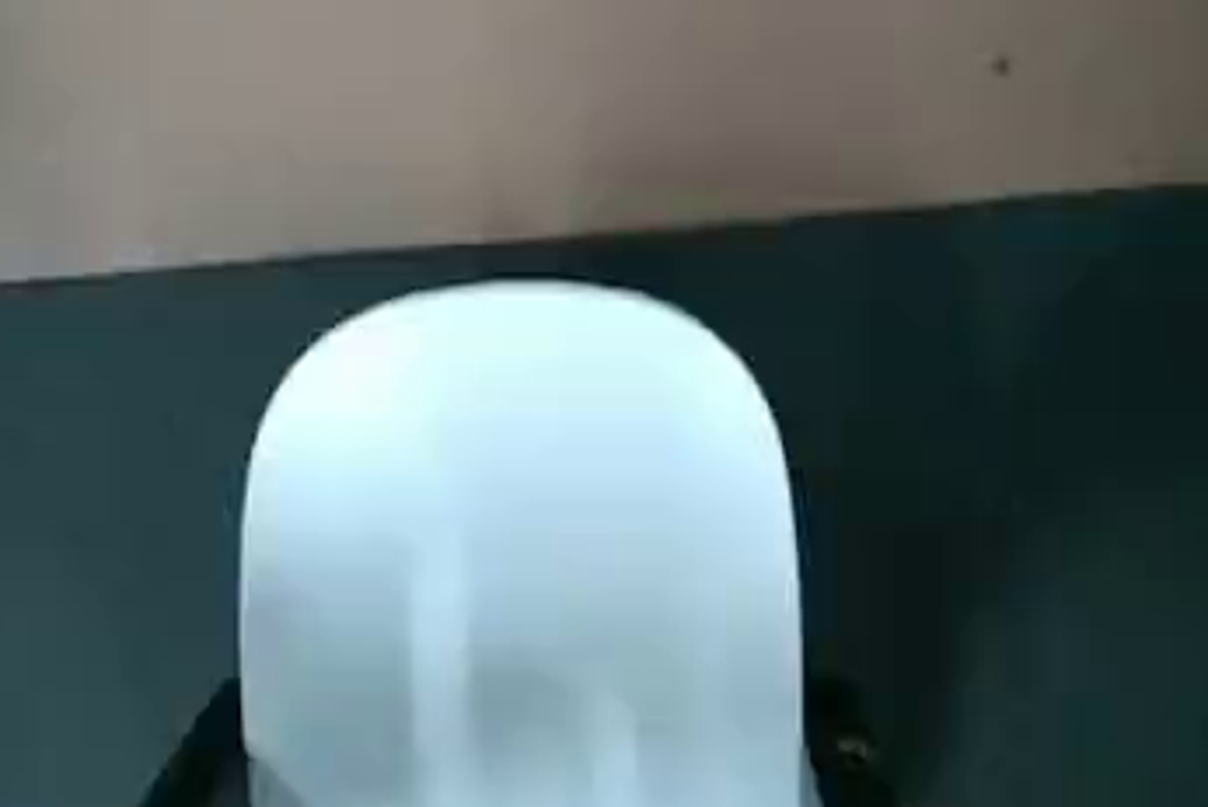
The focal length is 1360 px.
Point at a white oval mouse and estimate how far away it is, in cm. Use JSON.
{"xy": [525, 567], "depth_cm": 14.4}
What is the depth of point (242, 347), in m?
0.186
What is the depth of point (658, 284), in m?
0.178
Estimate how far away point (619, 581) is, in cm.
14.3
